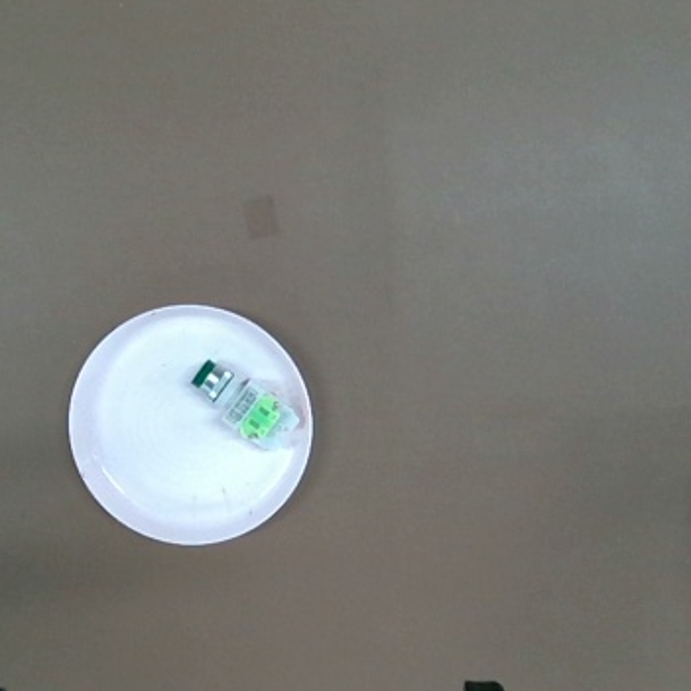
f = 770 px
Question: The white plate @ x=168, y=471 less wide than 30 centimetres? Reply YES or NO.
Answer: YES.

